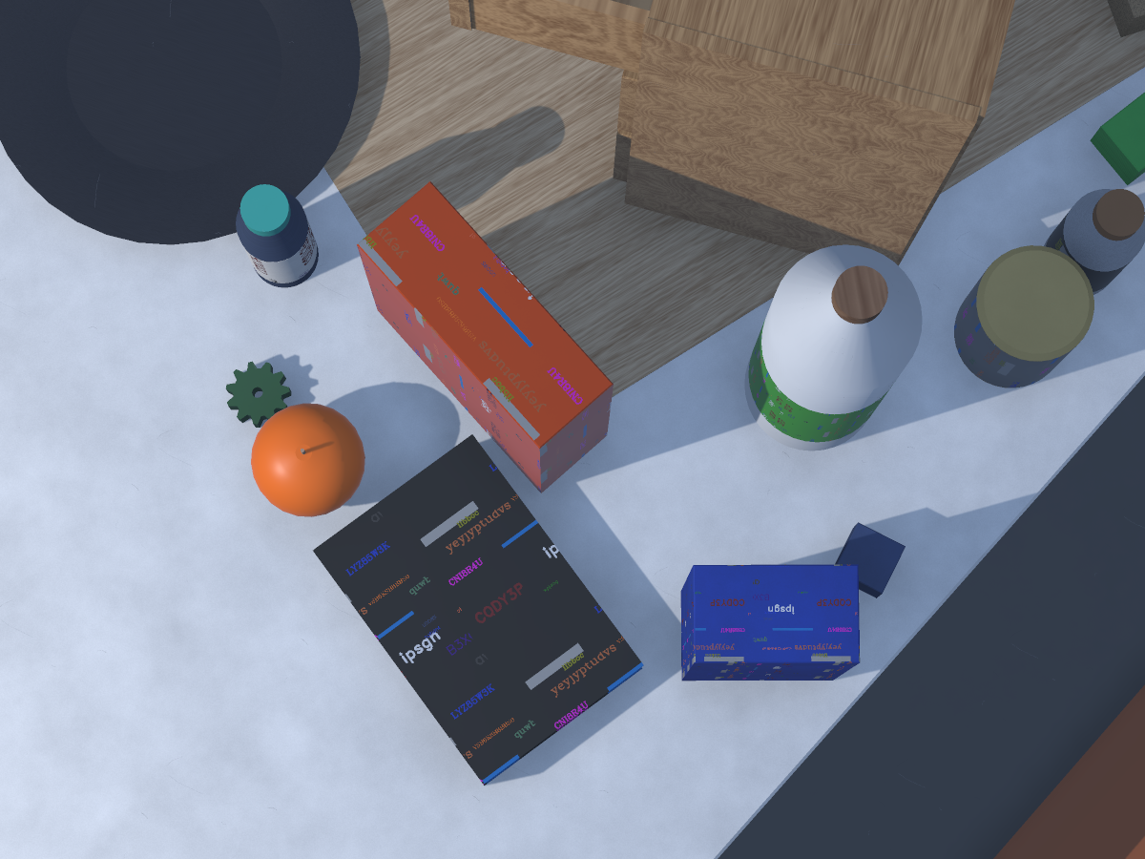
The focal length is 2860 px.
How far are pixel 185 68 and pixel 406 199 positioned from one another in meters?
0.173

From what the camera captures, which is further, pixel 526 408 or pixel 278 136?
pixel 278 136

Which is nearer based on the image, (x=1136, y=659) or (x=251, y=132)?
(x=251, y=132)

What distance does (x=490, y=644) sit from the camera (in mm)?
1833

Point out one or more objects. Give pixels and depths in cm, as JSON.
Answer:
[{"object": "cube", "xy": [870, 557], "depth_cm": 183.9}, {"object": "box", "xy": [487, 337], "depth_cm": 168.3}]

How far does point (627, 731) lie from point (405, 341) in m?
0.294

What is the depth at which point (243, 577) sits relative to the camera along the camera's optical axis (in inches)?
73.56

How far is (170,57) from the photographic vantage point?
6.283 ft

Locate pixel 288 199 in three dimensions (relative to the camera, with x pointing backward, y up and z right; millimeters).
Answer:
(-1792, 144, -178)

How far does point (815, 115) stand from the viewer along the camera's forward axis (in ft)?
5.181

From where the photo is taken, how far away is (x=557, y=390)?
167.8 cm

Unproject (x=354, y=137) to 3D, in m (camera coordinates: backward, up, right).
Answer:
(-1.912, 0.195, -0.146)

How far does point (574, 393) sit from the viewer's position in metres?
1.678

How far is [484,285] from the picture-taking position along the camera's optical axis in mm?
1688

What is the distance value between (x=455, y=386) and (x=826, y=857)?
108.9cm

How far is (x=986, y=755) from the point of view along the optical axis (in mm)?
2782

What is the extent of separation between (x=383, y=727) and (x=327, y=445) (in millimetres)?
190

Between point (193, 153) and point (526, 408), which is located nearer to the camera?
point (526, 408)
